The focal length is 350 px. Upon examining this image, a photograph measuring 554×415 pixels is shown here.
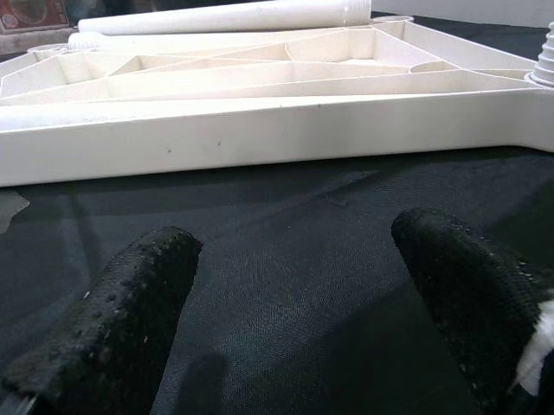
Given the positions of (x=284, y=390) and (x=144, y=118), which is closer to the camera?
(x=284, y=390)

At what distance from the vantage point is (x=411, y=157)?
0.736ft

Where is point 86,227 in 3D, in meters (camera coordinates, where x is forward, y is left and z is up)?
(0.188, 0.103, -0.012)

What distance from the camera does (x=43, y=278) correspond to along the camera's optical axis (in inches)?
6.20

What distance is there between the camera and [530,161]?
209mm

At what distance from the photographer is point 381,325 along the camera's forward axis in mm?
126

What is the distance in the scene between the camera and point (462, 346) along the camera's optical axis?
75 mm

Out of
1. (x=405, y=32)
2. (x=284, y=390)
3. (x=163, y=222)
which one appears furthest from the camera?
(x=405, y=32)

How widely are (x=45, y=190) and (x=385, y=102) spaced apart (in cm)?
22.0

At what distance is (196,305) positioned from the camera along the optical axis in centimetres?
13.7

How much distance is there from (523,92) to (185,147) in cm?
20.1

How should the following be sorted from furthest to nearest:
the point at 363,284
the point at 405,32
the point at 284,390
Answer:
the point at 405,32
the point at 363,284
the point at 284,390

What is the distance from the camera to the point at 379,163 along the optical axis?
0.221m

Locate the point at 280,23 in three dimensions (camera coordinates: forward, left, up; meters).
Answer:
(0.471, -0.002, 0.246)

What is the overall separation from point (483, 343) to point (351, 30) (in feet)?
1.470

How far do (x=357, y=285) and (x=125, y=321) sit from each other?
99mm

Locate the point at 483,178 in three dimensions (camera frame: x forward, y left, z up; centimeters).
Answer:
(19.9, -11.7, 1.6)

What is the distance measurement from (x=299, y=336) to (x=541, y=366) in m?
0.078

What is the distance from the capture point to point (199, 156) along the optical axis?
8.61 inches

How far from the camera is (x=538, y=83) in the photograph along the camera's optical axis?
0.675ft

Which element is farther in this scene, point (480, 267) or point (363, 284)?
point (363, 284)

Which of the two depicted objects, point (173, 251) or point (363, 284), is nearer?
point (173, 251)
